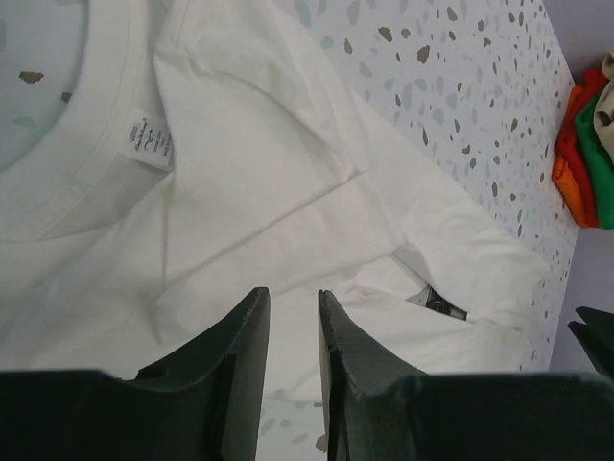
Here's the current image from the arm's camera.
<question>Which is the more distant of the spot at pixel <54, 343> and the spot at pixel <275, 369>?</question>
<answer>spot at pixel <275, 369></answer>
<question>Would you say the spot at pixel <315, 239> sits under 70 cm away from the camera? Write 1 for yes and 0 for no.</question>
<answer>1</answer>
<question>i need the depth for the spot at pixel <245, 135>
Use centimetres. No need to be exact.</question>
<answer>24</answer>
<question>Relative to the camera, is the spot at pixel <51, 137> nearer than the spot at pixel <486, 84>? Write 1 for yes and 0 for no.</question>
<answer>1</answer>
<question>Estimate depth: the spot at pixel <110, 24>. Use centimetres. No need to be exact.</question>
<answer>19</answer>
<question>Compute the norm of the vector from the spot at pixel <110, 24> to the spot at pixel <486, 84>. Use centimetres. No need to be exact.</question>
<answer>42</answer>
